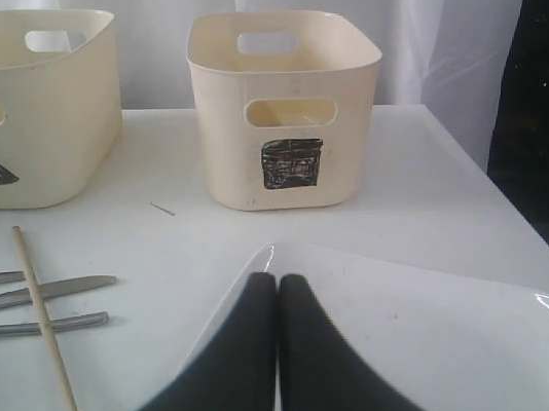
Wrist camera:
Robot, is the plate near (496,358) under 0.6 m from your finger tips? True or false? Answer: true
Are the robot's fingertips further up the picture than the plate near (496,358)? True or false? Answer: true
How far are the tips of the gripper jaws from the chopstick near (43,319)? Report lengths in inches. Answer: ~11.1 in
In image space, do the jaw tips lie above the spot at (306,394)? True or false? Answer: true
